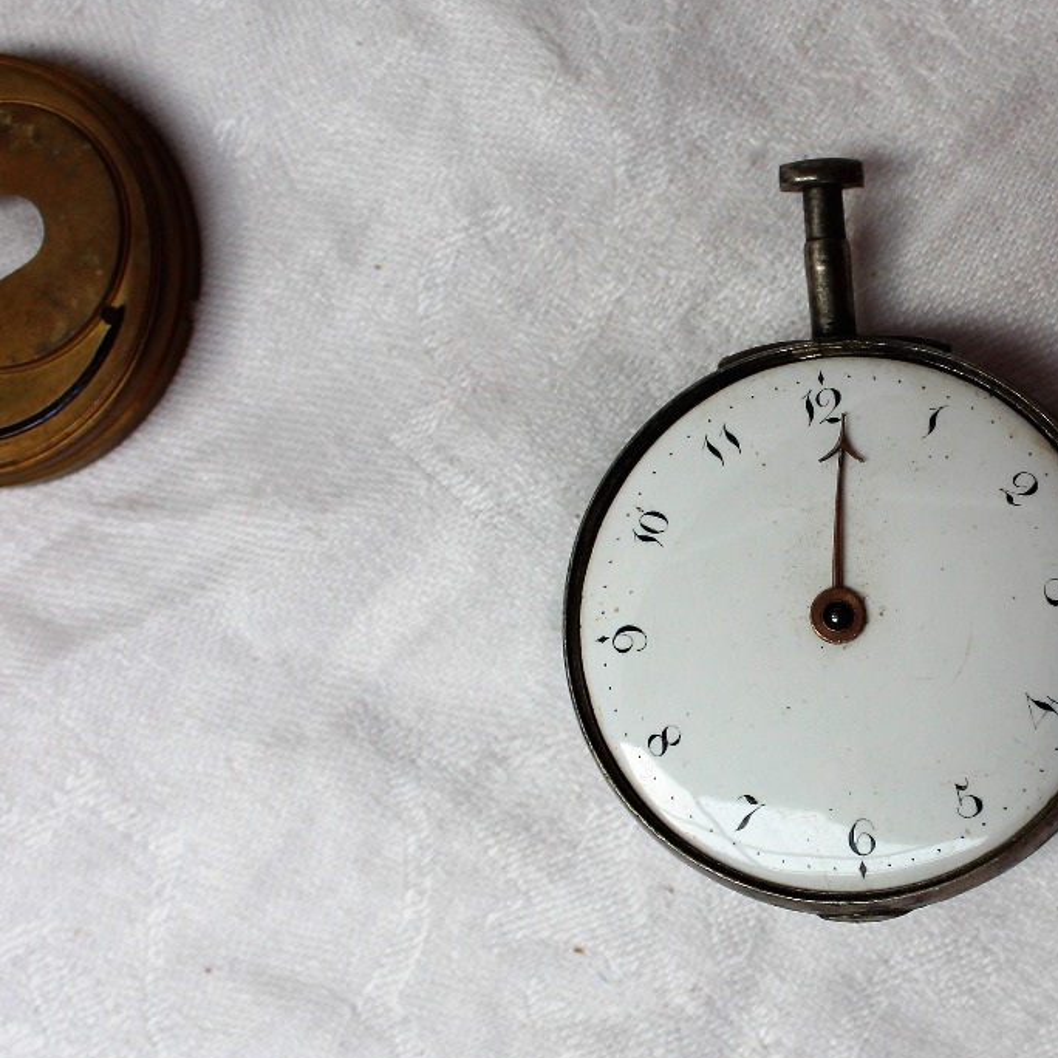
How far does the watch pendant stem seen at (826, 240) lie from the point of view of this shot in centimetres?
17.8 cm
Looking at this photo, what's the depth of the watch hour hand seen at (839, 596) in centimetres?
17.3 cm
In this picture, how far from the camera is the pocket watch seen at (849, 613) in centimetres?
17.3 cm
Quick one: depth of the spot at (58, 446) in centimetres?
18.8 cm
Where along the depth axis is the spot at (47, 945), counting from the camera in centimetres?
19.4 cm
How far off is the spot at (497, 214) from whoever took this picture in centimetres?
19.3 cm
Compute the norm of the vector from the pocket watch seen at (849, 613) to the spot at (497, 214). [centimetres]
5.2 cm
